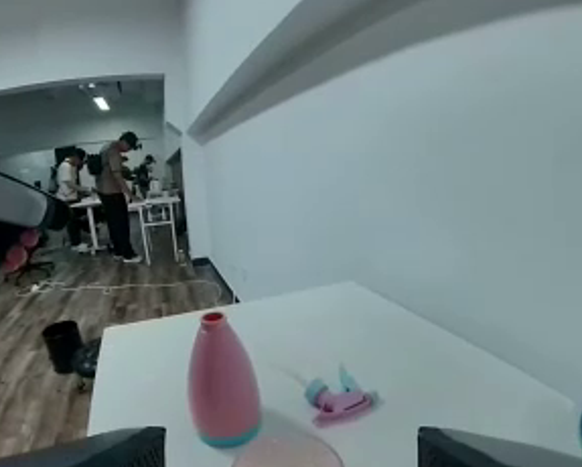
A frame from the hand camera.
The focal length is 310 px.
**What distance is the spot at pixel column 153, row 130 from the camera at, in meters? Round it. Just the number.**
5.01

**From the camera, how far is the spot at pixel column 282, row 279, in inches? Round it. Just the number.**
55

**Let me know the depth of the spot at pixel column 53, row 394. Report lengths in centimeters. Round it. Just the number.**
125

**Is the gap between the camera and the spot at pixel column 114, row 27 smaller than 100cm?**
No.

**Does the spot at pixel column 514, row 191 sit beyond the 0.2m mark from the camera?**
Yes.

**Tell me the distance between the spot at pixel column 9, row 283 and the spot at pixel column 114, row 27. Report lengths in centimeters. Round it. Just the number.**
315

